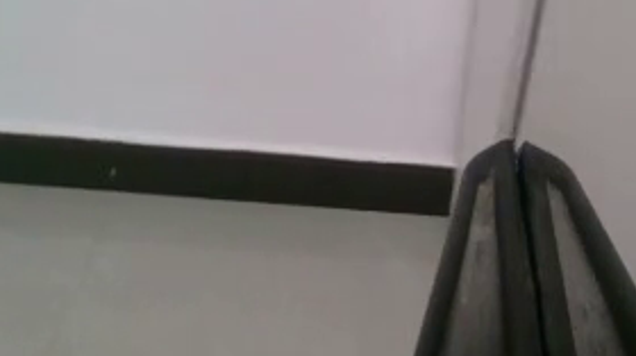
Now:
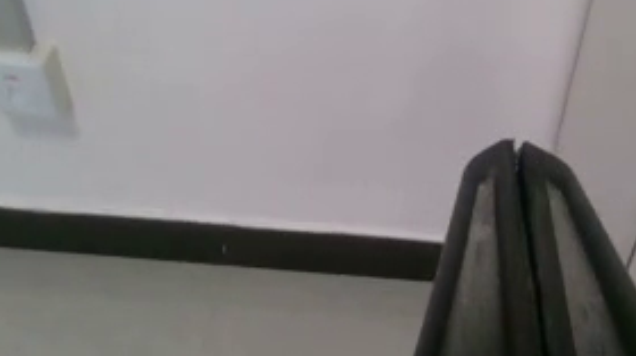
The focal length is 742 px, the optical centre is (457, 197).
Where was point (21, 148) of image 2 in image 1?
out of view
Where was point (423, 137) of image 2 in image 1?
[318, 26]
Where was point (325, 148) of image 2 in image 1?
[209, 42]
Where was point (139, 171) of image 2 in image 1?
[1, 73]
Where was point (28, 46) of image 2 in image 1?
out of view
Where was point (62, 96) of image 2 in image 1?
out of view
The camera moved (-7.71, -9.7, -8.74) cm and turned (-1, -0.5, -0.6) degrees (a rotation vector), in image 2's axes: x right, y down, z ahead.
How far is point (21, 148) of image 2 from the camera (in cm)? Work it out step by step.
Same point in image 1: out of view, so can't triangulate
Estimated depth ≈ 70.6 cm
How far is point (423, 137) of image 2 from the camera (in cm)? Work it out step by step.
Same point in image 1: (318, 26)
Lens distortion: small
With the camera's turn undone = (318, 26) rotated by (1, 0.5, 0.6) degrees = (326, 11)
Shift in y = 11 - 137 = -126 px
Pixels from centre = 11 - 197 = -186 px
Depth = (focal length * move down - pixels from centre * move ahead) / shift = (742 * (-9.7) - (-186) * (-8.74)) / (-126) = (-7197.4 - 1625.64) / (-126) = -8823.04 / (-126) = 70.0 cm
